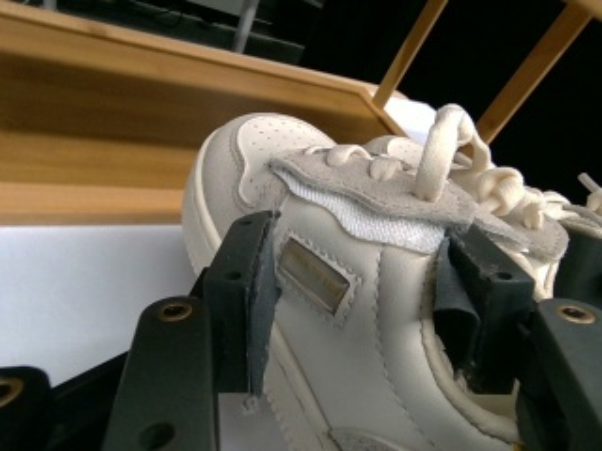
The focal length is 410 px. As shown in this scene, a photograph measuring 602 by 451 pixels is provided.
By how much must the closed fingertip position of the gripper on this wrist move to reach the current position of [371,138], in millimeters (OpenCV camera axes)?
(59, -98, 306)

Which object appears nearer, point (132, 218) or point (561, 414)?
point (561, 414)

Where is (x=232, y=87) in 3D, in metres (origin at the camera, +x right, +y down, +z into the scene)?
(-0.062, -0.126, 0.375)

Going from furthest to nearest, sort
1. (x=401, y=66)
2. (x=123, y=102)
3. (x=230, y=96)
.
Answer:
(x=401, y=66)
(x=230, y=96)
(x=123, y=102)

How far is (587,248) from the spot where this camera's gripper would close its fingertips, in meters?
0.069

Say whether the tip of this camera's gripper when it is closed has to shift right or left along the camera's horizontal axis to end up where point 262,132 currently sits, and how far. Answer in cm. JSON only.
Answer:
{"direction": "left", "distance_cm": 2.7}

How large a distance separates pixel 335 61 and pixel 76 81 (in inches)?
57.84

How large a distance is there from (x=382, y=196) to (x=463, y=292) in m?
0.027

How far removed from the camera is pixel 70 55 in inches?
12.03

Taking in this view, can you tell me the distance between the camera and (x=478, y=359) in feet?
0.242

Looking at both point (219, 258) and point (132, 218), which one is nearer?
point (219, 258)

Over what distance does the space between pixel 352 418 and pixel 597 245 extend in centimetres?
8.7

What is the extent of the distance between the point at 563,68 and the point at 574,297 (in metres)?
1.157

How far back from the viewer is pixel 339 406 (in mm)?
86

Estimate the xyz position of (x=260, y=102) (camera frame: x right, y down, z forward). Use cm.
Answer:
(-3.7, -11.3, 37.6)

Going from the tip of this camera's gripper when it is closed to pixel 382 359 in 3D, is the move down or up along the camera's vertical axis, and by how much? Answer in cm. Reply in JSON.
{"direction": "down", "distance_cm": 2.0}

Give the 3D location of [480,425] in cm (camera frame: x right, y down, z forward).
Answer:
(3.4, 3.8, 7.6)

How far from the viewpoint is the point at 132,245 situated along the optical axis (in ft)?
0.698

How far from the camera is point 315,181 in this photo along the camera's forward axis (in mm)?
96

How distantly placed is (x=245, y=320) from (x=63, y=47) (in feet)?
1.067

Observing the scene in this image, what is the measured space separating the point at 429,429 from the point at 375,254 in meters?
0.036

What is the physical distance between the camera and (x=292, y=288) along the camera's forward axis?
0.312 ft

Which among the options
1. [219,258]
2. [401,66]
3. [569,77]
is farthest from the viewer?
[569,77]

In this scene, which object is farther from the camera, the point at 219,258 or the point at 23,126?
the point at 23,126

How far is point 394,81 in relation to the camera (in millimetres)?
450

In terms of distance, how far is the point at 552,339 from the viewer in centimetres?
6.1

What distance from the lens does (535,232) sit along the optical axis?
0.122 metres
